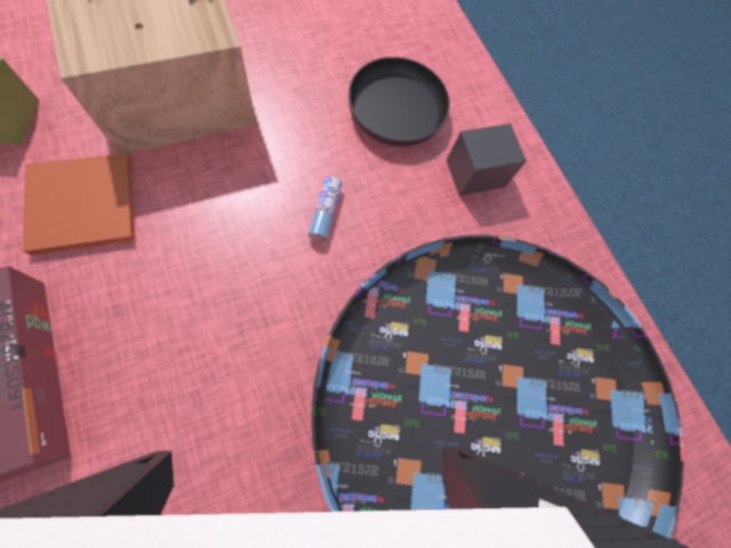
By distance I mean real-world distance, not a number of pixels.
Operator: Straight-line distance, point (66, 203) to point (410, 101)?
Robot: About 28.1 cm
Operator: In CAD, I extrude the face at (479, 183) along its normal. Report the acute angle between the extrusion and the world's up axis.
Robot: About 90 degrees
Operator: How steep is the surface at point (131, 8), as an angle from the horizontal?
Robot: About 0 degrees
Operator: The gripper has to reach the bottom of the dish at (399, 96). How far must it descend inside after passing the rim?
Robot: About 1.4 cm
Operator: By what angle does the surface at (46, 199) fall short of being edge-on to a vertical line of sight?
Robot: About 90 degrees
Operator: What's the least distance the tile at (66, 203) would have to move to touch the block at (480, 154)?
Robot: About 24.9 cm
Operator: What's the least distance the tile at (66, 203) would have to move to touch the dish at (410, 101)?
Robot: About 17.6 cm
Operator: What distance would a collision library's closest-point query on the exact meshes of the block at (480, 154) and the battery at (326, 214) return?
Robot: About 9.3 cm
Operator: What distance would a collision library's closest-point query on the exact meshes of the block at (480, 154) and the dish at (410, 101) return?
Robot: About 2.0 cm
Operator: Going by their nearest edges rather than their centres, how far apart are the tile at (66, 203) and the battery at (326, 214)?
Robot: About 12.4 cm
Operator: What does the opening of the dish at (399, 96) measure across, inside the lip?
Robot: About 8.4 cm
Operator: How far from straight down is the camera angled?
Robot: About 20 degrees
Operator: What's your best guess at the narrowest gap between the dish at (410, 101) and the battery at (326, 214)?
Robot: About 4.9 cm
